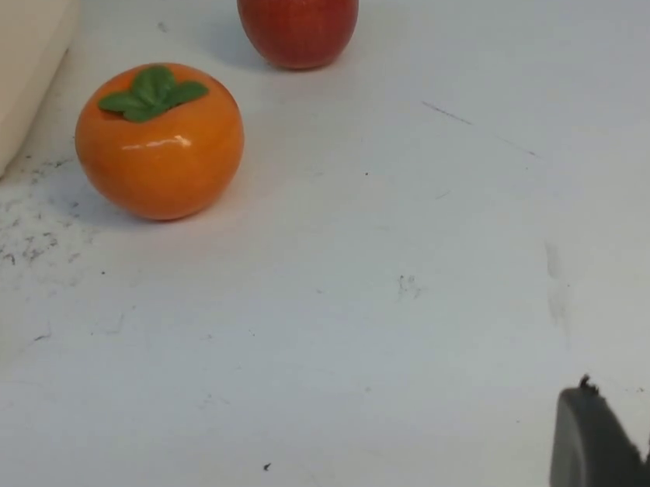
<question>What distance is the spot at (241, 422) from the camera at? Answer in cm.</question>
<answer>26.4cm</answer>
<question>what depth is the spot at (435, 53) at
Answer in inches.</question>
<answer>18.8in</answer>
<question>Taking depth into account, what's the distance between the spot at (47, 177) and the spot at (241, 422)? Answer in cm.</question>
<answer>21.7cm</answer>
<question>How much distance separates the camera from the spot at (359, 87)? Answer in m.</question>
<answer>0.453m</answer>
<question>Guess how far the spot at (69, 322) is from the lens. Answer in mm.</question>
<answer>315mm</answer>
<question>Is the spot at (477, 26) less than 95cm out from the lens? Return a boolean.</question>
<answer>True</answer>
